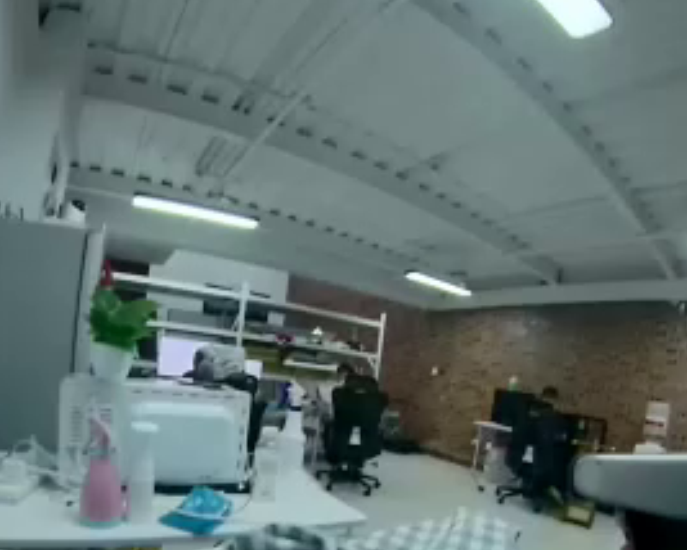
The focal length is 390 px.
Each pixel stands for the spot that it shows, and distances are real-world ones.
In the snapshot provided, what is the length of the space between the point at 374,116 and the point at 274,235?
227.8cm

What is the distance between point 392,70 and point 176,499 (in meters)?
2.48

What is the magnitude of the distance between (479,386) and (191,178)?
452.2cm

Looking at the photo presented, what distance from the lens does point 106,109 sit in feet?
8.60

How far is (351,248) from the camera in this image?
16.955ft

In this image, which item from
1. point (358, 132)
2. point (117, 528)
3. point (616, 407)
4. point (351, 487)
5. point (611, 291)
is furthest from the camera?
point (611, 291)

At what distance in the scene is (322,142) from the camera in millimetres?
3179

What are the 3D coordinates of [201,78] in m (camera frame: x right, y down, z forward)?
(-0.845, -1.319, 2.446)

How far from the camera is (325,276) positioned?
5.18 metres

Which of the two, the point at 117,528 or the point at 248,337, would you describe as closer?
the point at 117,528

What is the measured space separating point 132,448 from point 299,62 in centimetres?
237.6

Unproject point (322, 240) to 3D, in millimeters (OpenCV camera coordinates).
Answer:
(-247, -430, 4950)

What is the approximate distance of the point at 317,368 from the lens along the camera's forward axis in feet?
14.44

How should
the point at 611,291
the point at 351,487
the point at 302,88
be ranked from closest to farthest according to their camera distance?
the point at 302,88, the point at 351,487, the point at 611,291

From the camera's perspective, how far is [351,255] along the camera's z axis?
5.20 m

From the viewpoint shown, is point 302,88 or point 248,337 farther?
point 248,337

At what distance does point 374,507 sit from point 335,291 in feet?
9.86

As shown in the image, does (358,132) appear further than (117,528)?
Yes

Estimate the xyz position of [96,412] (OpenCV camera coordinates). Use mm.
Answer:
(-517, 265, 670)

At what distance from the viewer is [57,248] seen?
1.07 m

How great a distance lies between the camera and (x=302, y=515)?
2.410 ft

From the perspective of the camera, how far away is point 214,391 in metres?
0.85

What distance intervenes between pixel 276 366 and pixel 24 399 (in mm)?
3351
